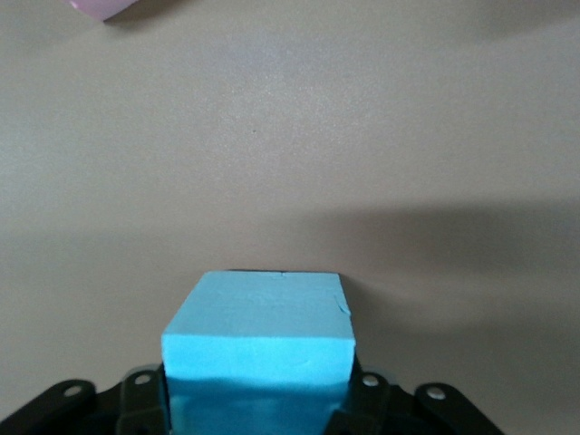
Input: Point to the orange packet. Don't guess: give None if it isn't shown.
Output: None
Input: From the camera's point of view, is the held blue block more than 5 cm away? True or false? Don't guess: give None if it isn't shown.
Output: true
Input: Tell me how far into the scene the point at <61, 131> sits, measured from the camera.
Output: around 20.3 cm
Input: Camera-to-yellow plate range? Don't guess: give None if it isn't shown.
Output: None
